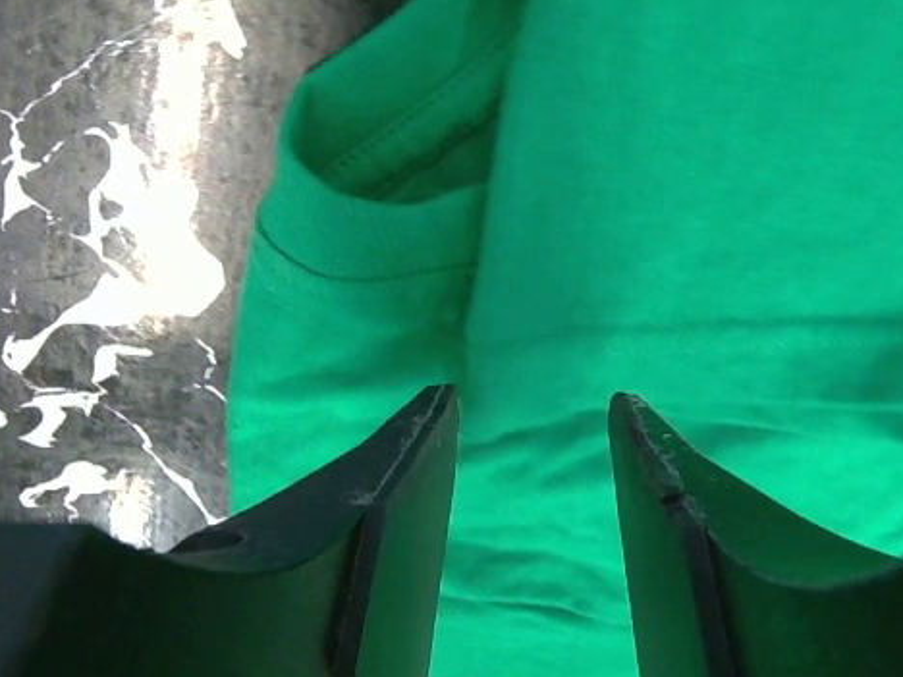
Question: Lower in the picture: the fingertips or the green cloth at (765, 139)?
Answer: the fingertips

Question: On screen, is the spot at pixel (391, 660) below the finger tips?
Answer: yep

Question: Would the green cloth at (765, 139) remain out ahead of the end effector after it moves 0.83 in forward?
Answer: yep

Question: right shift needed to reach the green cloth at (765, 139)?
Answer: yep

